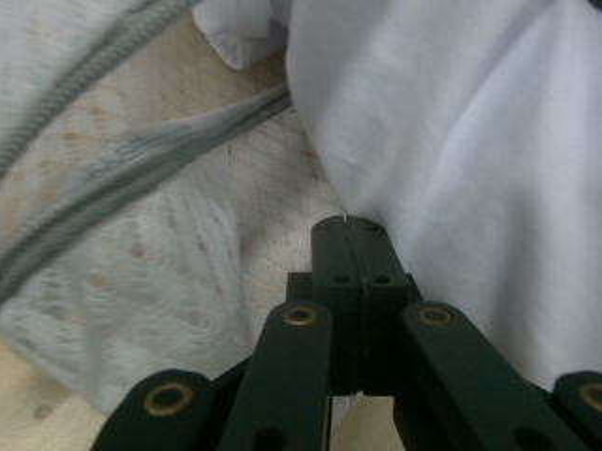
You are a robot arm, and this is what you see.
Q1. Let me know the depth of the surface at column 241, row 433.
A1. 50 mm

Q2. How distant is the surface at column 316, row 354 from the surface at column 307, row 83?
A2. 132 mm

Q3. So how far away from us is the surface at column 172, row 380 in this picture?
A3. 62 mm

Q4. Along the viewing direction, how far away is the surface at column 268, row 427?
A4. 51 mm

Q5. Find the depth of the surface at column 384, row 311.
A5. 78 mm

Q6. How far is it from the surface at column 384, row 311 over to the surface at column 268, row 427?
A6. 35 mm

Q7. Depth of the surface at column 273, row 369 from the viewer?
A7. 61 mm

